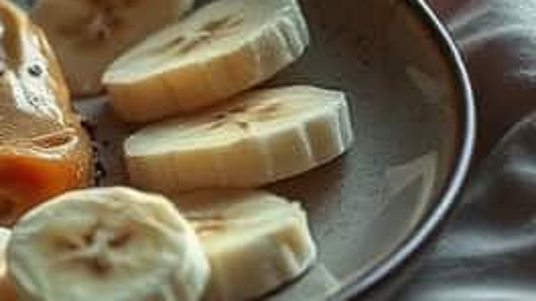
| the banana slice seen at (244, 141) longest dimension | 4.8 centimeters |
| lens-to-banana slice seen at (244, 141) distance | 73.2 centimeters |
